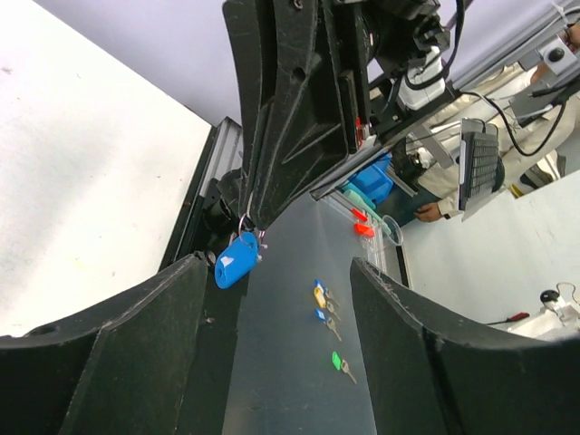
1. Am I right that the spot at <205, 335> is closer to the camera than the spot at <265, 217>, or not? Answer yes or no.
No.
2. For the spot at <185, 50> and the spot at <318, 196>, which is farther from the camera?
spot at <318, 196>
3. Estimate depth: the spot at <158, 371>. (Unit: m) Number only.
0.099
4. Give the depth of the spot at <120, 348> relative to the camera. (Unit: m) Number only.
0.077
